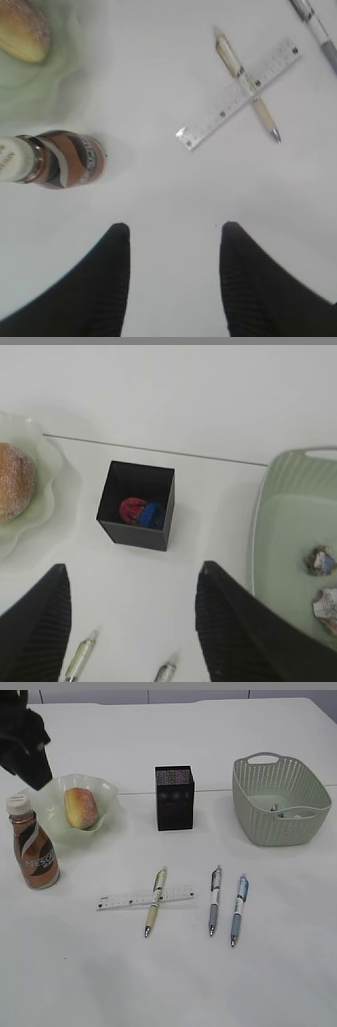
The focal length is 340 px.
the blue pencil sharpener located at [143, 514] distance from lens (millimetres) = 423
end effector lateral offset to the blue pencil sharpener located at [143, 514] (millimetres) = 20 right
